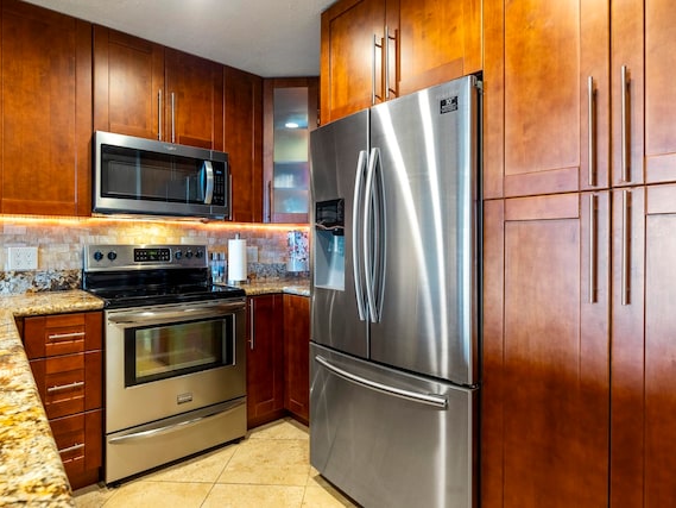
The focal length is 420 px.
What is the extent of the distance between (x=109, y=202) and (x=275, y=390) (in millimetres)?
1484

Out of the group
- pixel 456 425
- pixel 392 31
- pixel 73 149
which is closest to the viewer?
pixel 456 425

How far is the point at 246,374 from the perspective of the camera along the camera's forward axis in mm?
2572

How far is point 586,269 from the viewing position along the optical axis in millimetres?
1229

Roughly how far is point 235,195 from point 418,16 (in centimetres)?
163

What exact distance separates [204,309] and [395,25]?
170cm

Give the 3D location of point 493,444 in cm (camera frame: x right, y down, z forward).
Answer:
(53, 65, 145)

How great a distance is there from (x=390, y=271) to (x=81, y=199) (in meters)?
1.73

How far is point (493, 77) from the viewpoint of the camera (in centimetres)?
144

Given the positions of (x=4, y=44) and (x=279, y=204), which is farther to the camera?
(x=279, y=204)

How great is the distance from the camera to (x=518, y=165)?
138 centimetres

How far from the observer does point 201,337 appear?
2370 mm

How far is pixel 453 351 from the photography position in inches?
58.3

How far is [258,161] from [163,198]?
744 millimetres

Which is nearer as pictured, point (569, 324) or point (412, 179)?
point (569, 324)

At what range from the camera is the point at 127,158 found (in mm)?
2364

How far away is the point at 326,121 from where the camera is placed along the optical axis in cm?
217

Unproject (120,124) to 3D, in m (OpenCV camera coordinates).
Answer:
(-1.23, -0.73, 2.39)

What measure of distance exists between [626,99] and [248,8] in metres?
1.79

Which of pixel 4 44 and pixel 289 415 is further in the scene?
pixel 289 415

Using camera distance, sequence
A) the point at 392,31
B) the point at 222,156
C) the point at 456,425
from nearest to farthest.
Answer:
the point at 456,425 → the point at 392,31 → the point at 222,156

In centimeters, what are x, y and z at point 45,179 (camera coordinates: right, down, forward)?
(-150, -38, 217)

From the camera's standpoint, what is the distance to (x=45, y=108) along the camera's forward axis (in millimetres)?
2169
